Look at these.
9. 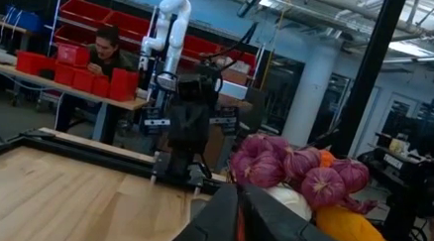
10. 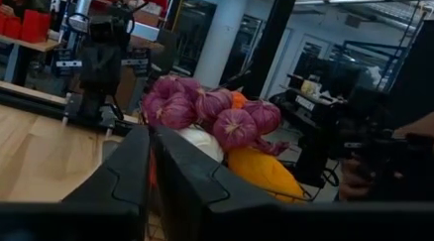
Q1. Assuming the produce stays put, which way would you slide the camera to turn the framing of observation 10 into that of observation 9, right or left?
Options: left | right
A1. left

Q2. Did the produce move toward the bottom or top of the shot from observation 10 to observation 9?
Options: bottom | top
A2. bottom

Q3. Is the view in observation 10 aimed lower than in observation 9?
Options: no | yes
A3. yes

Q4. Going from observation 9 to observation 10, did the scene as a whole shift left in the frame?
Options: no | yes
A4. yes

